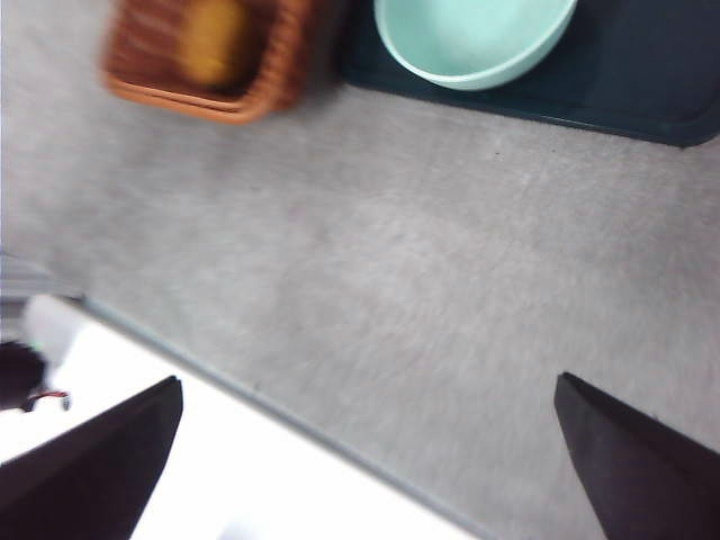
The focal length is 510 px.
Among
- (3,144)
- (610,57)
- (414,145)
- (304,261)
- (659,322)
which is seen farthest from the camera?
(3,144)

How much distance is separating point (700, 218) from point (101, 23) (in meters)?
0.568

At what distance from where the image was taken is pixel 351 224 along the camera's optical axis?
14.74 inches

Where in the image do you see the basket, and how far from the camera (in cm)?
(271,79), 34.6 cm

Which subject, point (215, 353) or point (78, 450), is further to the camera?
point (215, 353)

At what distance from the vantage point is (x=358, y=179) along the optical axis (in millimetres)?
376

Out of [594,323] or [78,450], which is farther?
[594,323]

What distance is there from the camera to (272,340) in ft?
1.302

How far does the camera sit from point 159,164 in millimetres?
469

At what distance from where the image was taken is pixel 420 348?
34.3 cm

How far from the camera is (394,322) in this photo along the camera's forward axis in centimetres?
35.3

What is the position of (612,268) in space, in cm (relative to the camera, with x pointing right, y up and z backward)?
(14.1, 0.0, -29.6)

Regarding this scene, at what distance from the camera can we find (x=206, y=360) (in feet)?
1.392

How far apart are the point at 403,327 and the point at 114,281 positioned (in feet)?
0.974

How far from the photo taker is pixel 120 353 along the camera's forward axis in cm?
47.1

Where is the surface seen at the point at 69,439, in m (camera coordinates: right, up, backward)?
(-0.053, -0.030, -0.091)

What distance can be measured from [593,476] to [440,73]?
10.52 inches

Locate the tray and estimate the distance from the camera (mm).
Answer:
(653, 79), 292 mm

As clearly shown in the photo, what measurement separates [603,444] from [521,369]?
0.219 meters
